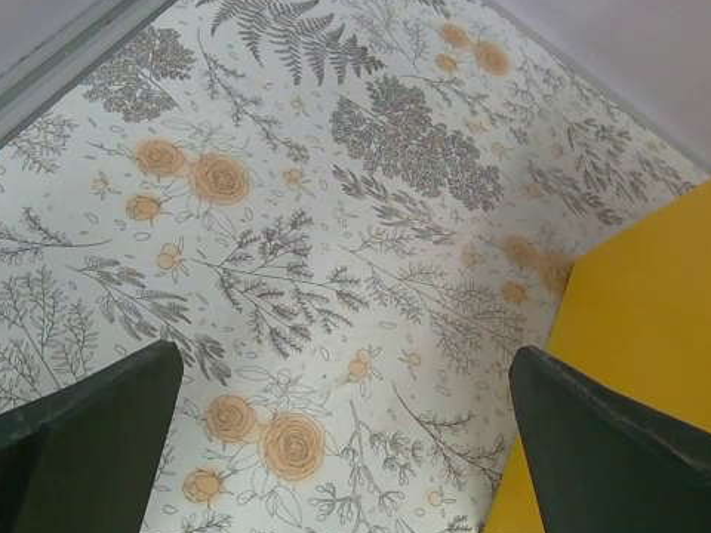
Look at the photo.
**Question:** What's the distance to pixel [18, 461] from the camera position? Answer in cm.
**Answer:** Maybe 8.0 cm.

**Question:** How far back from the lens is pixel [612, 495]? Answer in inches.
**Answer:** Somewhere near 3.5 in.

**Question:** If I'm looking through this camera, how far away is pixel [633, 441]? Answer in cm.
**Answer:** About 8.3 cm from the camera.

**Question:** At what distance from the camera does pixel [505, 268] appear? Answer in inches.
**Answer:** Depth: 17.8 in.

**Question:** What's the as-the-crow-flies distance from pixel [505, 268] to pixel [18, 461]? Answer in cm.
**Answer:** That's roughly 40.7 cm.

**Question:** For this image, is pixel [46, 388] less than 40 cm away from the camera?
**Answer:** Yes

